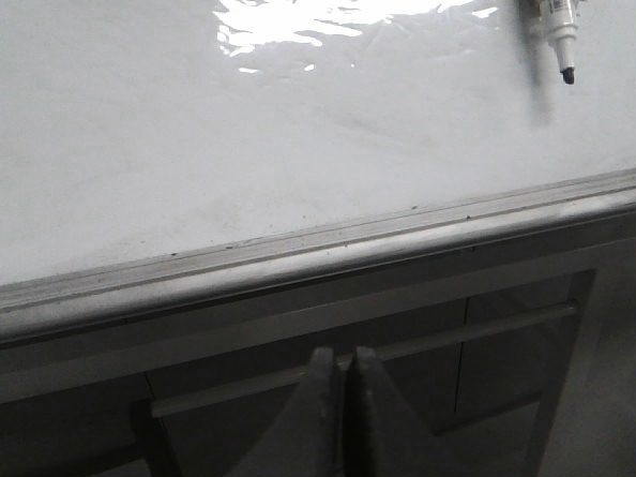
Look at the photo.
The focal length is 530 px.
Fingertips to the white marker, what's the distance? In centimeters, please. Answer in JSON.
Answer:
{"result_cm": 23.0}
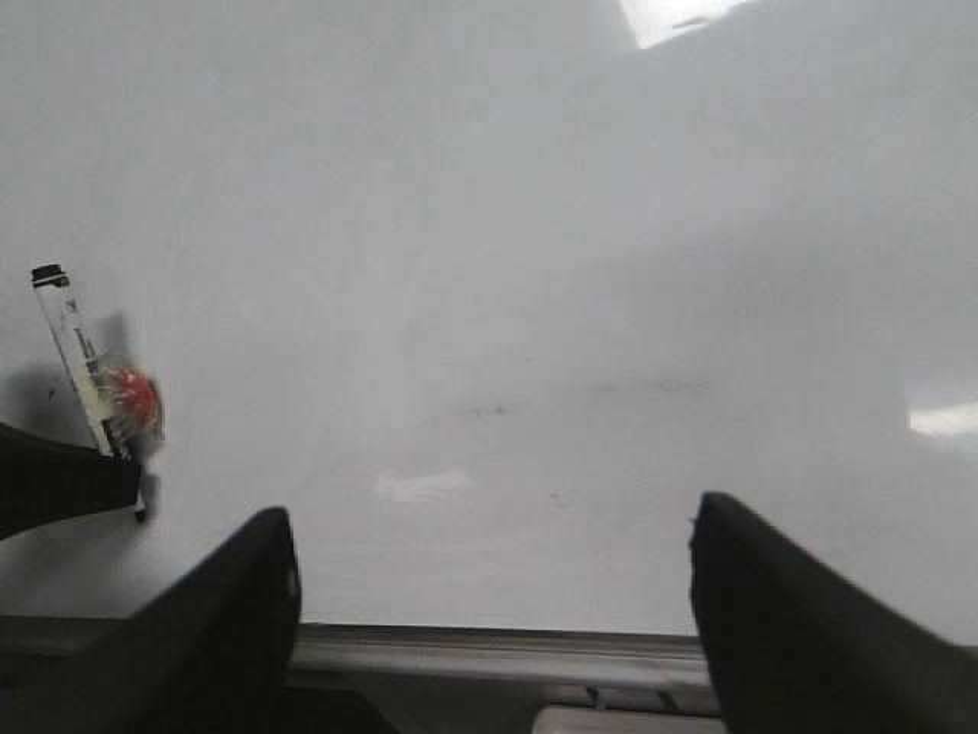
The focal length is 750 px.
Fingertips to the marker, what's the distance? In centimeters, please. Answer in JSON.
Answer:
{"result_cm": 34.0}
